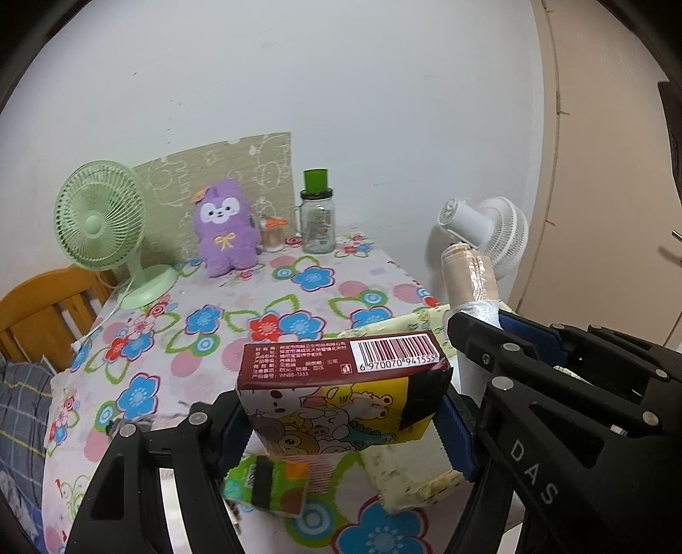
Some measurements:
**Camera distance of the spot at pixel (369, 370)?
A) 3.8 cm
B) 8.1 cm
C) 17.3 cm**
B

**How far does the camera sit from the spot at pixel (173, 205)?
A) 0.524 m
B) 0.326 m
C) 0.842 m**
A

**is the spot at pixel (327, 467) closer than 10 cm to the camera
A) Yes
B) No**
B

